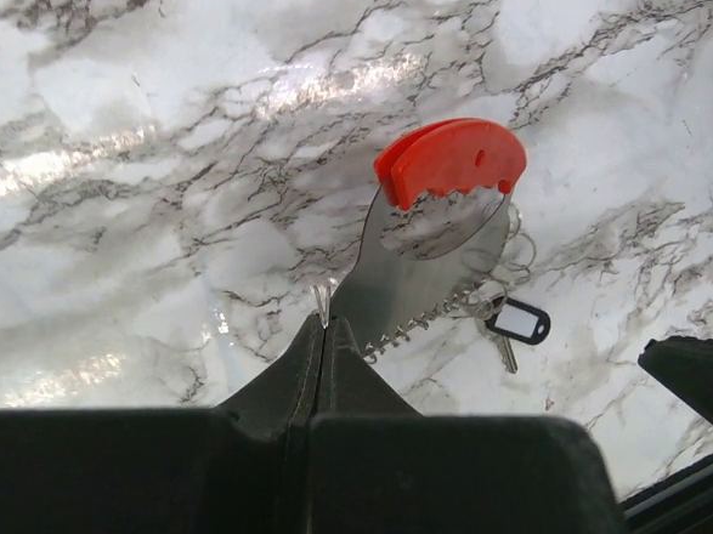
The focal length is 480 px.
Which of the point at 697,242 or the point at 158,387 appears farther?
the point at 697,242

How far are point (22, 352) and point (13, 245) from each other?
47 mm

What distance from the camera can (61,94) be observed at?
186 mm

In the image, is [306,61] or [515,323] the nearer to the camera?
[306,61]

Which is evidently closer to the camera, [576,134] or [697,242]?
[576,134]

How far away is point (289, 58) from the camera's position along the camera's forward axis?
211mm

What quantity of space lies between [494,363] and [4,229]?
256mm

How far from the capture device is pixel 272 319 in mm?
234

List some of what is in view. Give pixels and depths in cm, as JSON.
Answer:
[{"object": "red curved handle", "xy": [451, 162], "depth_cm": 16.5}]

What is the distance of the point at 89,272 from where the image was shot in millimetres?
203

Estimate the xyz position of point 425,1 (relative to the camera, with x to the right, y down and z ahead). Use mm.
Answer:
(33, -126, 225)

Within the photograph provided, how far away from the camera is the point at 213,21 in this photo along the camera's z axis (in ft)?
0.65

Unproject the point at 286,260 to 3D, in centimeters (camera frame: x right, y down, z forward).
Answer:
(-3.4, -0.3, 23.0)

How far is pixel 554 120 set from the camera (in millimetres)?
261

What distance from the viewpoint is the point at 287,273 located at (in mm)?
232

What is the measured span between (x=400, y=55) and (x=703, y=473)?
39.5 centimetres

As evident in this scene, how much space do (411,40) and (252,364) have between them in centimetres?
17.5

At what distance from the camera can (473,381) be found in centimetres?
28.2
